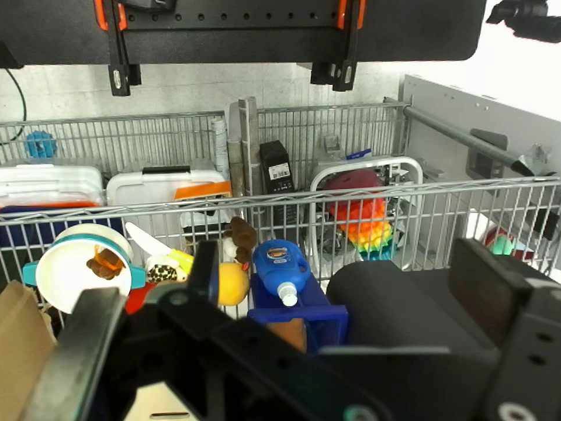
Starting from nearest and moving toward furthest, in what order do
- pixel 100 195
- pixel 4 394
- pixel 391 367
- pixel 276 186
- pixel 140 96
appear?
pixel 391 367, pixel 4 394, pixel 100 195, pixel 276 186, pixel 140 96

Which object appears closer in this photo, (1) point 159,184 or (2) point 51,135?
(1) point 159,184

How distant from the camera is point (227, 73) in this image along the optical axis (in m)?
1.229

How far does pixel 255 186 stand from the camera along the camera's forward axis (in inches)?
46.22

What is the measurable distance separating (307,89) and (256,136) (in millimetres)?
263

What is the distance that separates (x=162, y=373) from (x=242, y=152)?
3.477 ft

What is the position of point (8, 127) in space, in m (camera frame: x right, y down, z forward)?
(-0.755, -0.230, 1.156)

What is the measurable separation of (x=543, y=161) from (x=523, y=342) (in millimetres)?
769

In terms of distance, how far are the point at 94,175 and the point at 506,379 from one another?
103.5 cm

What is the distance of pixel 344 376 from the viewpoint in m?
0.084

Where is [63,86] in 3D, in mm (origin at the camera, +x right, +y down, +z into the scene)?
(-605, -348, 1171)

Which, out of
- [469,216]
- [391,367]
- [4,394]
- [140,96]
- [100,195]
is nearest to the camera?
[391,367]

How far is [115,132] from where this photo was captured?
1177 mm

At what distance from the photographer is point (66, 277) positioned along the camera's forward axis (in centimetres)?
59.7

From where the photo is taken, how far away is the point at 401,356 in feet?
0.317

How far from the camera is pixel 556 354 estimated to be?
8.9 centimetres

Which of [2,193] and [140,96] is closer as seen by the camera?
[2,193]

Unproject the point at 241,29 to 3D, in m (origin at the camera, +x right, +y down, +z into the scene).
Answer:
(-0.046, -0.209, 0.493)

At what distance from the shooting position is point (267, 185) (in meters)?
1.124

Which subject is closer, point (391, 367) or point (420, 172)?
point (391, 367)

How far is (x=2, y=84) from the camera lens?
45.05 inches

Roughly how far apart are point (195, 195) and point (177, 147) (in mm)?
273

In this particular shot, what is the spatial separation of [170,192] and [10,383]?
21.52 inches
